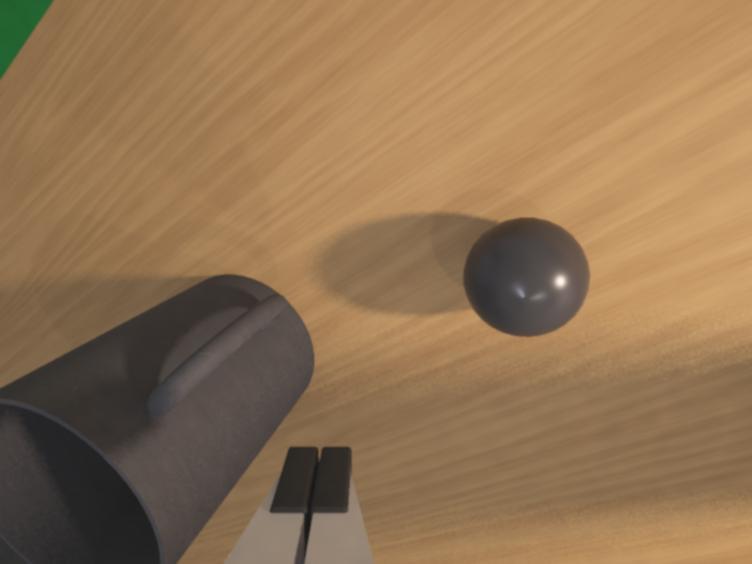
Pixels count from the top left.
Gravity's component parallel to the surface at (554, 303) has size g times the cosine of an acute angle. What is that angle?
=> 67°
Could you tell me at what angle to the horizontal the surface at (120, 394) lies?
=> 90°
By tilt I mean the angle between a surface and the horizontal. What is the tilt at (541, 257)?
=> 37°
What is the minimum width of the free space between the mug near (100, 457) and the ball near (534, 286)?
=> 3 inches
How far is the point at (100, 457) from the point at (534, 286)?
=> 9 inches
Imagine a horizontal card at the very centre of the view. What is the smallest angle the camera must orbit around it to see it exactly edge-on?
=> 64°
